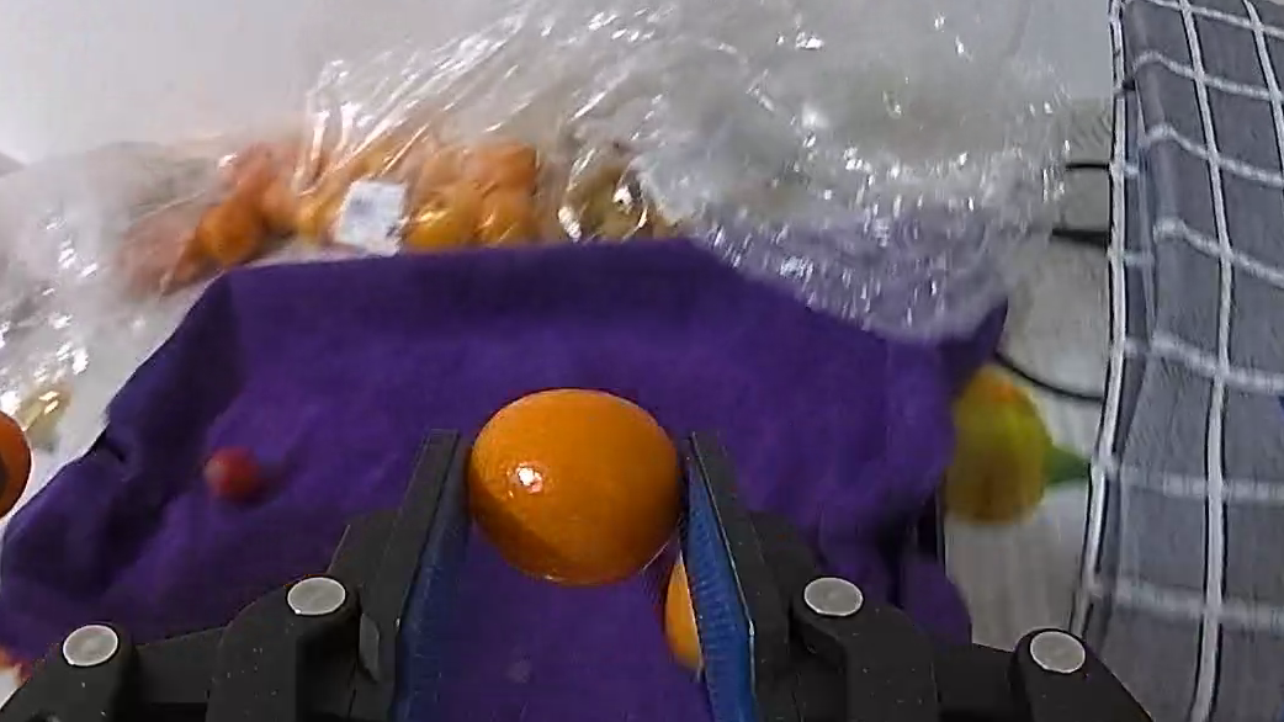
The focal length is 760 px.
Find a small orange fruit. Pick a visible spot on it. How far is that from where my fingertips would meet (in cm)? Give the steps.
Where the fingertips would meet: at (580, 470), depth ≈ 12.9 cm
Small orange fruit: at (576, 486), depth ≈ 10.4 cm
Ahead = object depth - fingertip depth = 10.4 - 12.9 = -2.5 cm
Right of the fingertips ≈ -0.1 cm
Down from the fingertips ≈ -0.5 cm
Total distance = √(ahead² + right² + down²) = √((-2.5)² + (-0.1)² + (-0.5)²) = 2.6 cm
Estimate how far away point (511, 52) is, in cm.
40.0
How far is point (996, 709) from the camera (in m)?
0.062
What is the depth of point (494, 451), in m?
0.112
